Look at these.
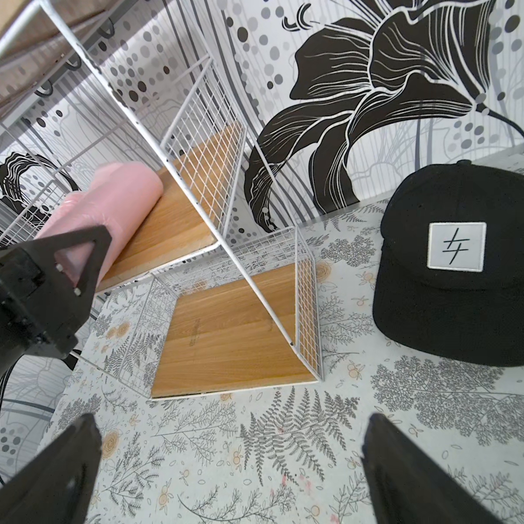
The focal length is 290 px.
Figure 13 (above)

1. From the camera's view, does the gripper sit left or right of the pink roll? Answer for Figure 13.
right
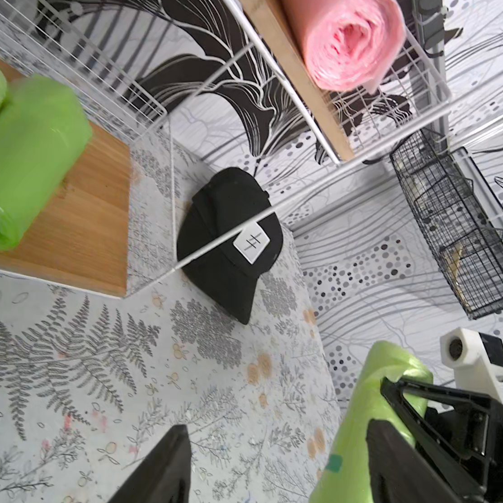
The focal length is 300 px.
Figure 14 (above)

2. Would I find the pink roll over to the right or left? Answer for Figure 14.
right
